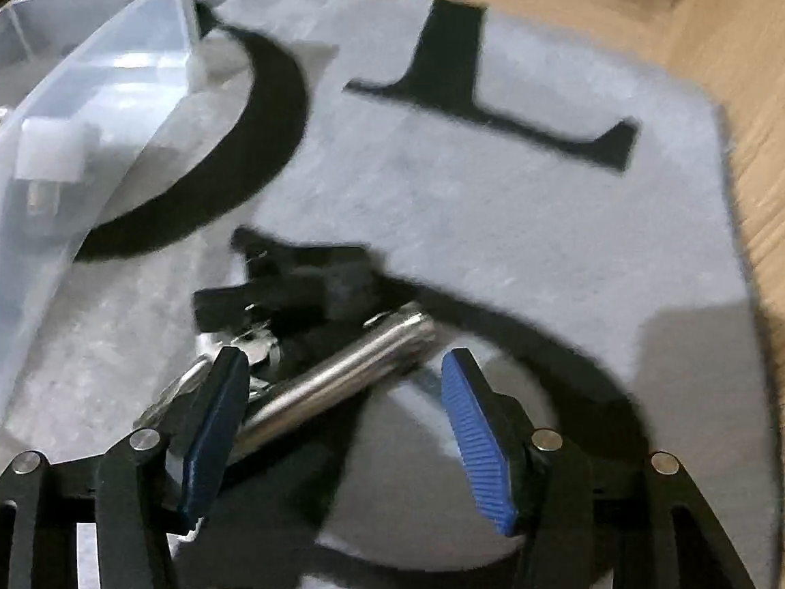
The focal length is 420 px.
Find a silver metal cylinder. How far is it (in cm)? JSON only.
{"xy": [401, 338], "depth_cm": 12.9}
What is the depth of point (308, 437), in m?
0.12
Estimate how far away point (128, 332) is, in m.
0.14
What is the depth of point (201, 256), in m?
0.16
